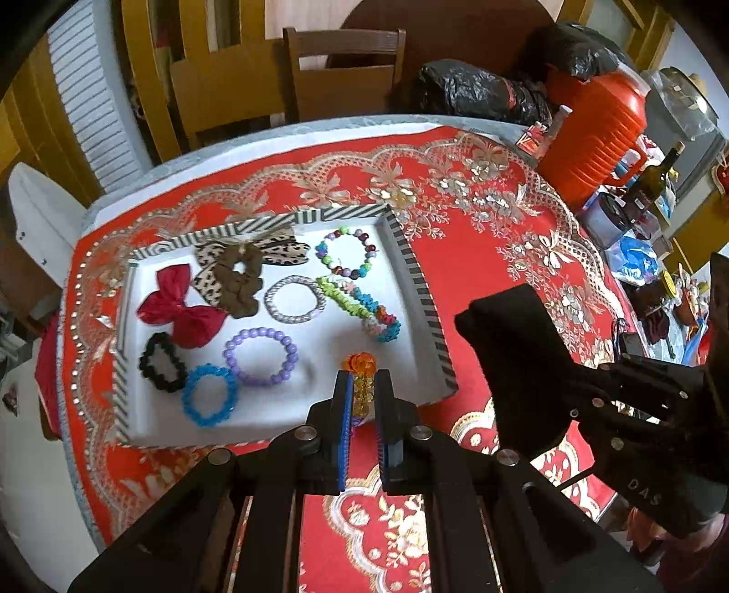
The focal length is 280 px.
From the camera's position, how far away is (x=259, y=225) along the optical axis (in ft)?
0.962

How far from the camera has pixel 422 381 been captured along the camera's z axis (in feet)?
0.871

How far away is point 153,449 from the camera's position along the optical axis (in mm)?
196

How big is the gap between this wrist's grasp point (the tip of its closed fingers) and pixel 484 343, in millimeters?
64

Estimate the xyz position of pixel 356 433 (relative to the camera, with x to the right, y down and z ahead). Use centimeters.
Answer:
(-0.9, 11.6, 23.9)

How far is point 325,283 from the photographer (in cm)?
29.1

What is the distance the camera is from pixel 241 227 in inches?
11.30

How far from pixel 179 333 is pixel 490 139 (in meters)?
0.601

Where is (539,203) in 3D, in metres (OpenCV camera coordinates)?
(0.310, -0.184, 0.406)

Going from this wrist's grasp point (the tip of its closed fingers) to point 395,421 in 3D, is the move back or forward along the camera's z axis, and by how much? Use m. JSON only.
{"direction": "back", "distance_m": 0.046}

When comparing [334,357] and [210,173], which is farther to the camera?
[210,173]

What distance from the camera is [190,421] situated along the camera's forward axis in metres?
0.216

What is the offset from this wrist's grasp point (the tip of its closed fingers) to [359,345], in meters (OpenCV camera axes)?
(-0.005, 0.003, 0.145)

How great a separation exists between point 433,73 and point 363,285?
2.388 ft

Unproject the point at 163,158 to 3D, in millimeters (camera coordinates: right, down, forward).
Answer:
(-723, -530, 701)

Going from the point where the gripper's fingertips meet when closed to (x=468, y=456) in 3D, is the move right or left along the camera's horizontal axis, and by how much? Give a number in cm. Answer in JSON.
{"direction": "right", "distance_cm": 3.1}

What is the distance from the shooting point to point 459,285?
0.325m

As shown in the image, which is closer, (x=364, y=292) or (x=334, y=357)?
(x=334, y=357)

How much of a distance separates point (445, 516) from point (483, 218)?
16.38 inches

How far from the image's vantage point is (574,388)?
0.109m

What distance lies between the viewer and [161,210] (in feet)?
1.070

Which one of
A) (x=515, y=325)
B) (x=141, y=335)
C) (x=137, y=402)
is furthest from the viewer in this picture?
(x=141, y=335)

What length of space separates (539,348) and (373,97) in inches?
37.31

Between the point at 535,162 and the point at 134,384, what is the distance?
735 mm

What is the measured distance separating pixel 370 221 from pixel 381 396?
10.78 inches

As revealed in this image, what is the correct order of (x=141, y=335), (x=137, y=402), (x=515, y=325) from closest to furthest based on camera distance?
(x=515, y=325) < (x=137, y=402) < (x=141, y=335)
